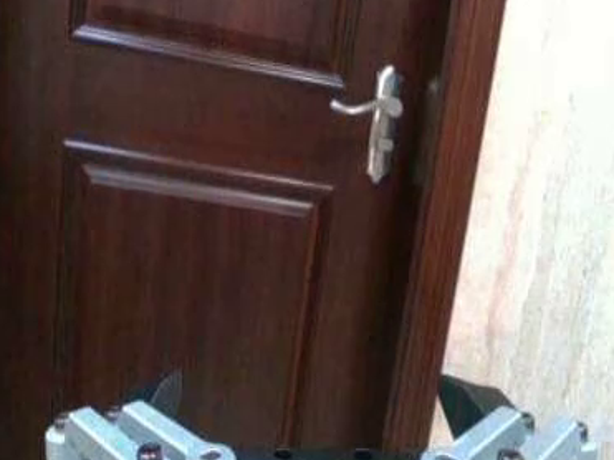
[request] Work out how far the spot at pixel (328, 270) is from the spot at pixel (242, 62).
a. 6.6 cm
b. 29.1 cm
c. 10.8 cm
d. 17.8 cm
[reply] b.
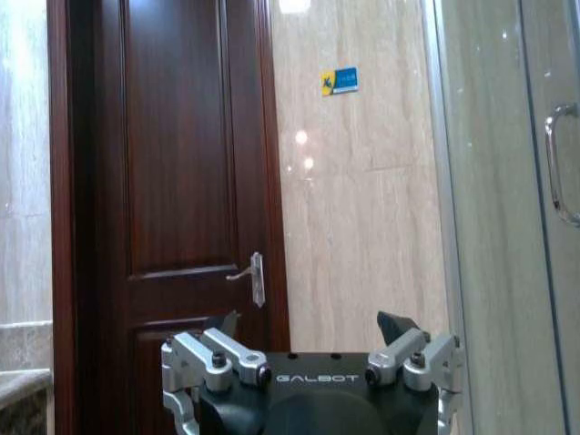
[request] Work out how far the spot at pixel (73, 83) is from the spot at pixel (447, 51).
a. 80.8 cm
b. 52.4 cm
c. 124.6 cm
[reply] c.
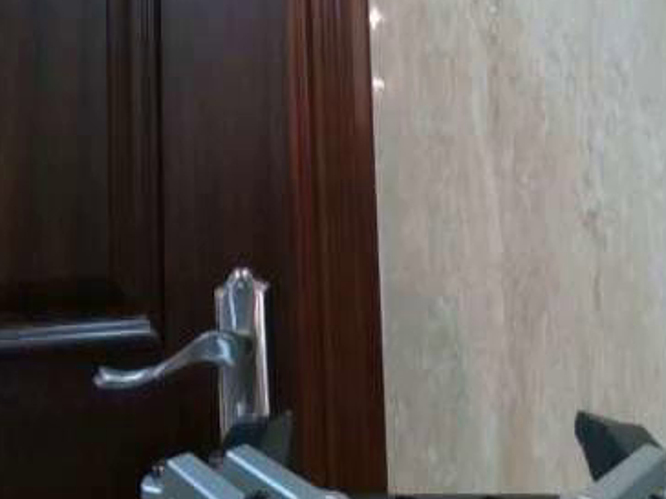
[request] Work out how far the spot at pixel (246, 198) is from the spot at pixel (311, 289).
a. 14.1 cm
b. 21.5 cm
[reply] a.
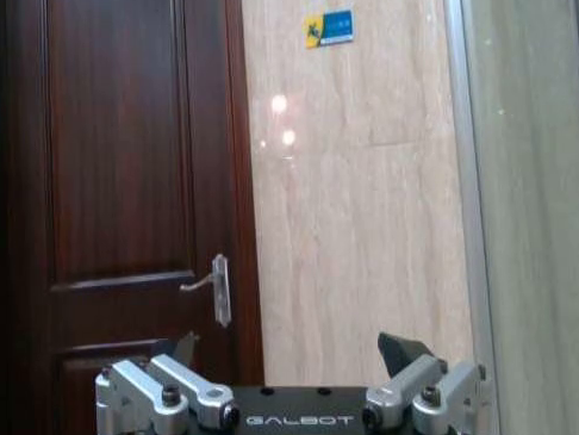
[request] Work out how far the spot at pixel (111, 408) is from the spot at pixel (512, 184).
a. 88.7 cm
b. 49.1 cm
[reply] a.
